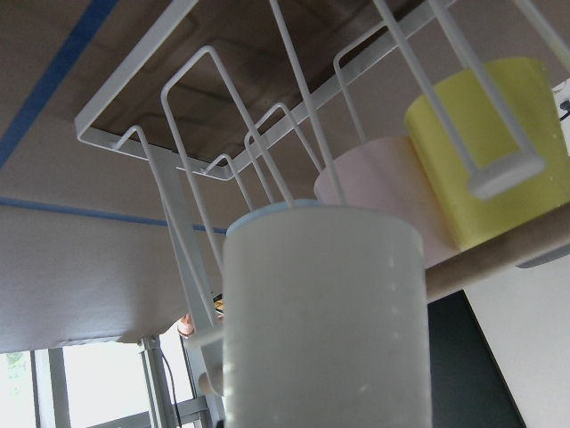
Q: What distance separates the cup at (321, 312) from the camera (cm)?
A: About 10.0 cm.
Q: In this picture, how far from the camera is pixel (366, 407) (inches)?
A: About 3.8 in.
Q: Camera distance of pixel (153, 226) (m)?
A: About 0.410 m.
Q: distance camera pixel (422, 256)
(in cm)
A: About 12.7 cm.
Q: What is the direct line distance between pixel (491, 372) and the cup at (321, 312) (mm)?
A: About 506 mm.
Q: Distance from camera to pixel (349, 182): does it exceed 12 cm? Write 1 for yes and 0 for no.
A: 1
